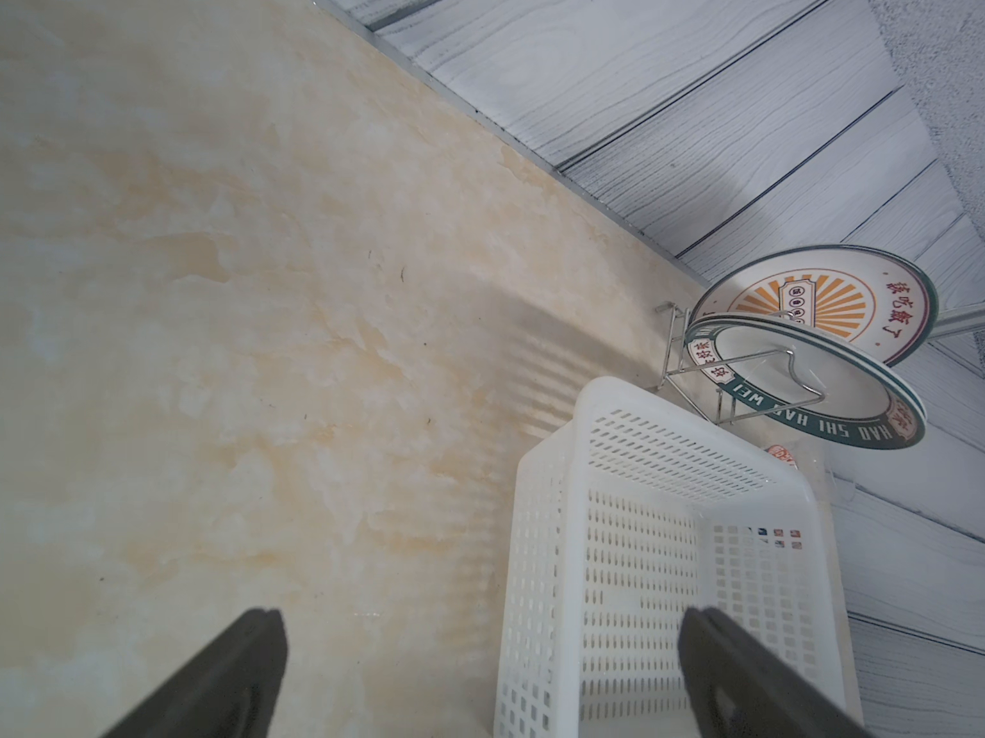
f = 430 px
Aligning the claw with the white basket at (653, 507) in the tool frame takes 18.6 cm right and 22.0 cm down.
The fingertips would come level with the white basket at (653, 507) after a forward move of 26.7 cm.
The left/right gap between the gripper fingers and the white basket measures 18.6 cm right.
